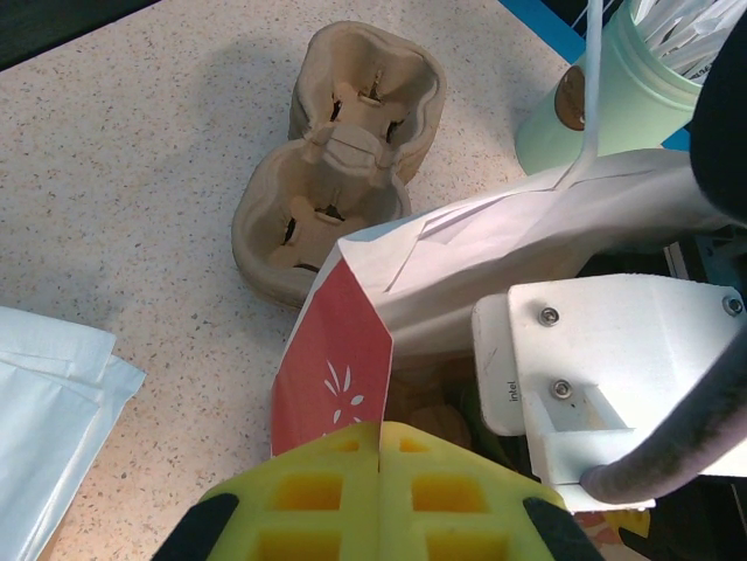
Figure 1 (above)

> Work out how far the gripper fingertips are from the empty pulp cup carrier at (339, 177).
about 23.2 centimeters
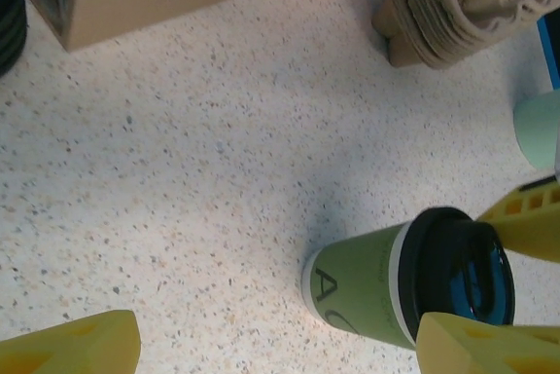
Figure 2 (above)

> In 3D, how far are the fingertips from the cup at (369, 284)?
about 13.5 centimeters
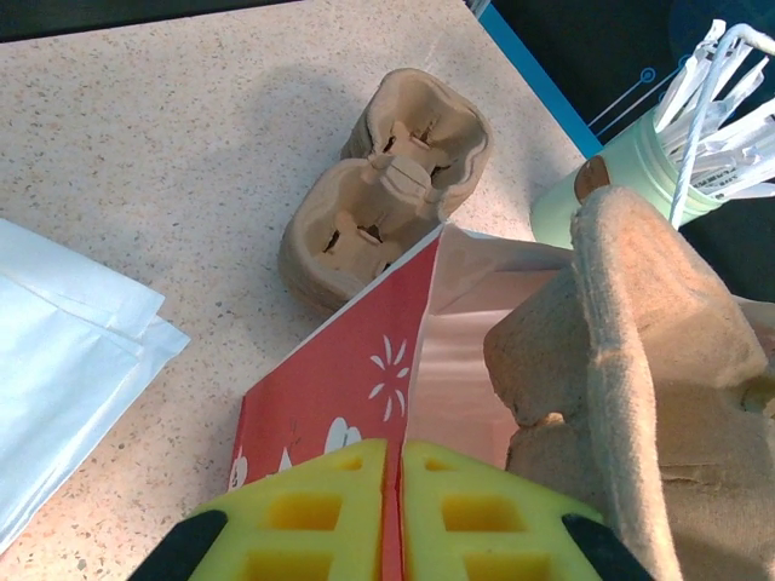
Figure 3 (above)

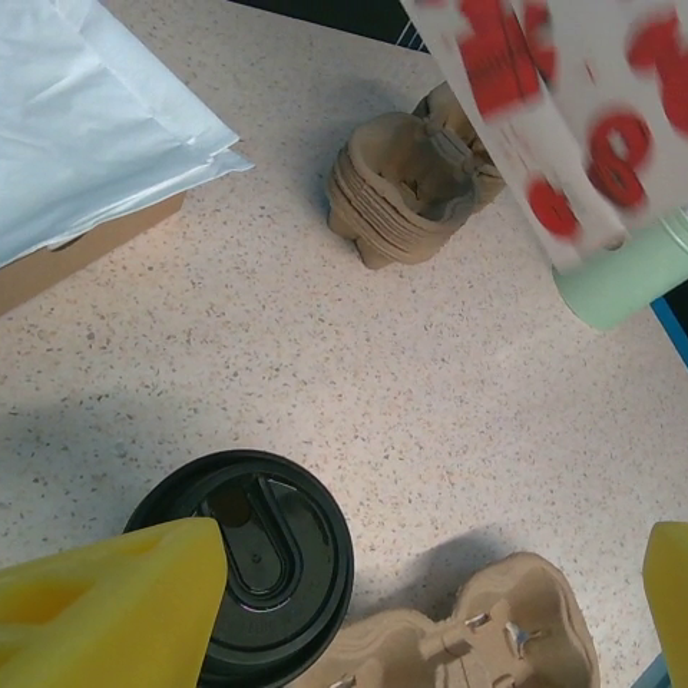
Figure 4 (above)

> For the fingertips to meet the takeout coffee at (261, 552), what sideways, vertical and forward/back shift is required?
left: 6.4 centimeters; down: 9.0 centimeters; forward: 8.0 centimeters
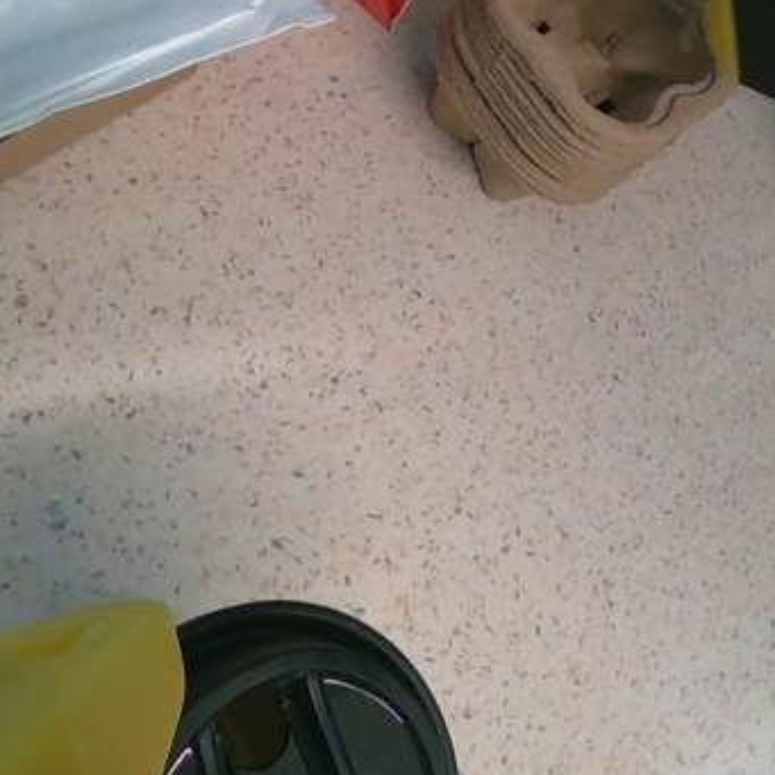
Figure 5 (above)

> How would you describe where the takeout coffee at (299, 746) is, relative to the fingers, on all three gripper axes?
left: 4.1 centimeters; down: 8.4 centimeters; forward: 5.1 centimeters
